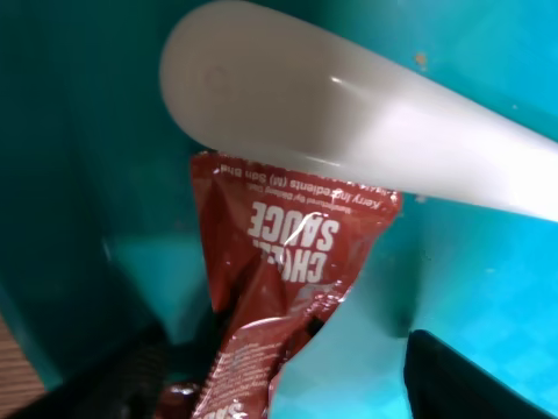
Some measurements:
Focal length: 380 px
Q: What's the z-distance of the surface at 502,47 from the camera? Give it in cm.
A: 6.1 cm
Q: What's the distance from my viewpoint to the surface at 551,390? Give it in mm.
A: 123 mm
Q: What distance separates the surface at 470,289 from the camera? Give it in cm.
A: 9.3 cm
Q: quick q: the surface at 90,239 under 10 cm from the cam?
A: Yep
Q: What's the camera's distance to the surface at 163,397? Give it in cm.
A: 9.2 cm
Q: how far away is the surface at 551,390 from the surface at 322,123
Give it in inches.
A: 5.1 in
